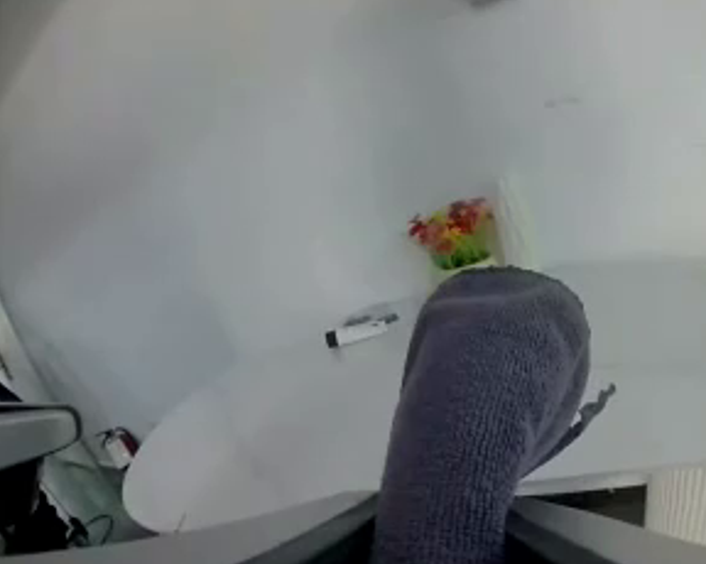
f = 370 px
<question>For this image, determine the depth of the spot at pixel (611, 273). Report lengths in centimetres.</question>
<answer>Around 56.0 centimetres.</answer>
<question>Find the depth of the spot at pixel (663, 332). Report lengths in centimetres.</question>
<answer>35.7 centimetres, roughly.</answer>
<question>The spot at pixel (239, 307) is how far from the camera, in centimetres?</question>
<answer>The depth is 108.2 centimetres.</answer>
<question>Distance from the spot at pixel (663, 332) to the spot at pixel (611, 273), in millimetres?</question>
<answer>Straight line: 231 millimetres.</answer>
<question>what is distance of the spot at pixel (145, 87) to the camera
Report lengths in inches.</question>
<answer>About 38.0 inches.</answer>
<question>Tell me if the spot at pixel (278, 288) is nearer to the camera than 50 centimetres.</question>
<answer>Nope.</answer>
